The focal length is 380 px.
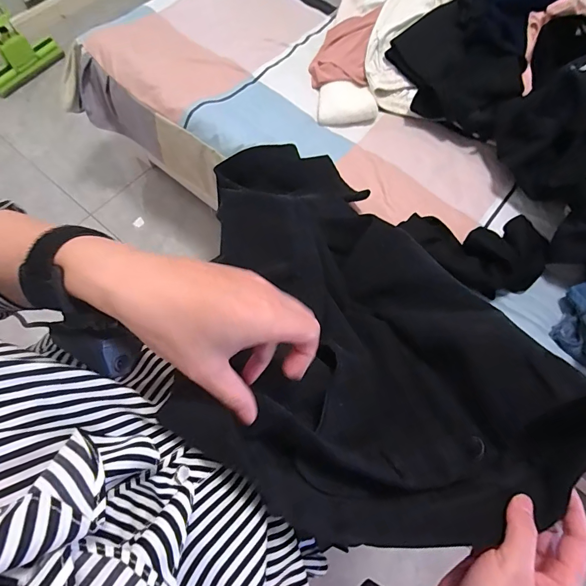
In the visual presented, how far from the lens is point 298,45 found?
948 mm

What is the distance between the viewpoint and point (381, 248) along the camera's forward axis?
56.1 centimetres

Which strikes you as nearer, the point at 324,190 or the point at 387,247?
the point at 387,247

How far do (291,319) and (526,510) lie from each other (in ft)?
0.785

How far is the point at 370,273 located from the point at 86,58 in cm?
84.1

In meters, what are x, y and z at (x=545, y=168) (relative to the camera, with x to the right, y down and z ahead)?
(0.484, -0.238, 0.724)

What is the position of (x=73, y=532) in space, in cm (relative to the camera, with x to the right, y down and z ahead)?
(-8.9, 9.7, 15.3)

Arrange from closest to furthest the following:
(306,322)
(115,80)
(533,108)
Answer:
(306,322) < (533,108) < (115,80)

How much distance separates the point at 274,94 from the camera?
89.4 centimetres

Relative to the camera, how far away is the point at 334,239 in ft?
1.934

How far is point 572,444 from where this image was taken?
0.991ft

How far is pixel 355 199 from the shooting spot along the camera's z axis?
0.692 meters

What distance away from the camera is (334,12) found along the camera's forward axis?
3.314 ft

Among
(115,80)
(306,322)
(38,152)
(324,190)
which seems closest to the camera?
(306,322)

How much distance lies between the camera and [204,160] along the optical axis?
33.00 inches

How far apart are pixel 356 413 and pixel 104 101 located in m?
0.962

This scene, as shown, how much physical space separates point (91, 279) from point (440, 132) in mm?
866

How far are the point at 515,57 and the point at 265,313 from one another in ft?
2.951

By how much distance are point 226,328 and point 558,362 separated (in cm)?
28.2

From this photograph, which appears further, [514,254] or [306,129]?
[306,129]

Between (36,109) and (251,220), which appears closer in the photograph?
(251,220)

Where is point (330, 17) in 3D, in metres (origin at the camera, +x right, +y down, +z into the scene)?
(0.101, -0.731, 1.003)

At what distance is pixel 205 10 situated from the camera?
1.016 m
